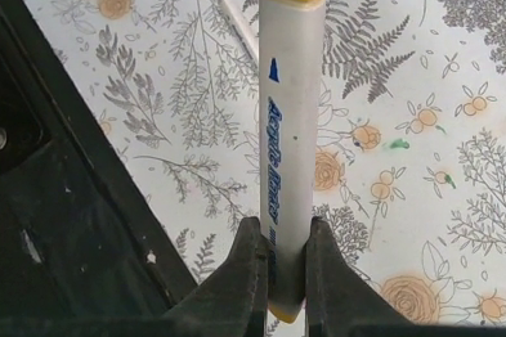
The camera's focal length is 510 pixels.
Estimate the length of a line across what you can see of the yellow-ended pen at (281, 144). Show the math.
Real span ≈ 1.2 cm
Edge pixels: (260, 144), (316, 144)
Span in pixels = 316 - 260 = 56 px
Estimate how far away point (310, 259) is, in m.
0.110
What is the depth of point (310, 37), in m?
0.093
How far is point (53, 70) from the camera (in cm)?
39.8
